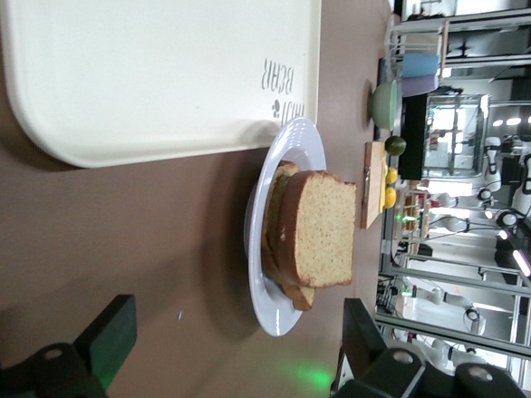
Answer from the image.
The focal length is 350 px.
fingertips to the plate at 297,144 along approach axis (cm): 20.6
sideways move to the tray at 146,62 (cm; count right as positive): -5.6
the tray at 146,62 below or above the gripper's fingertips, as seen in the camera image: above
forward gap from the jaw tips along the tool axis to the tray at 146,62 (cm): 4.6
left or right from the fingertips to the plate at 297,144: right
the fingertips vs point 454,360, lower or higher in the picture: higher
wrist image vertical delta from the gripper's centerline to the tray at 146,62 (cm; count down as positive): -12.8
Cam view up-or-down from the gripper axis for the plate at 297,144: up
